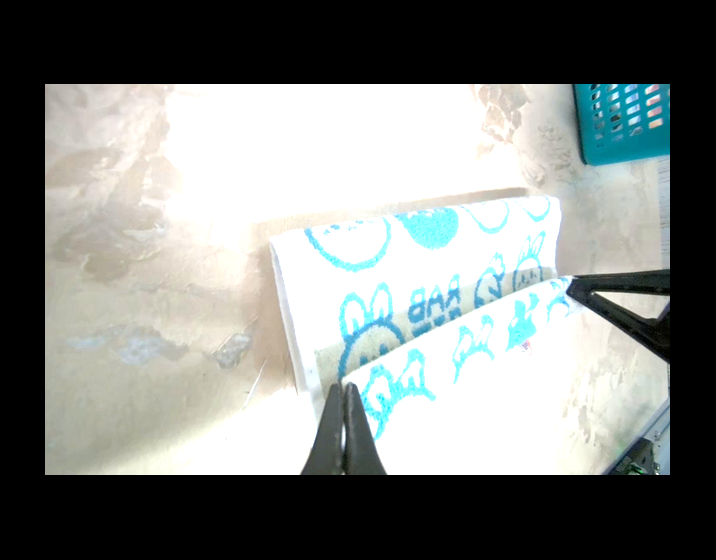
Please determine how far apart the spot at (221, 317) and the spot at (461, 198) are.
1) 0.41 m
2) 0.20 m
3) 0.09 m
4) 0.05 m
2
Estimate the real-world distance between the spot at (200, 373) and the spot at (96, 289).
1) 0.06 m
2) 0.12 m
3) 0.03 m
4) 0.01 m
1
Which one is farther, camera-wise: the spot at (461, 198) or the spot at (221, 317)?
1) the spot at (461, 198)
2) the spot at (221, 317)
1
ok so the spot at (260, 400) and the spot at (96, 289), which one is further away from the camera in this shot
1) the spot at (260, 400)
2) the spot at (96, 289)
1
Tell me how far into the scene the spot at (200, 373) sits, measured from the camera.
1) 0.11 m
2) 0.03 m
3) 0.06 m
1
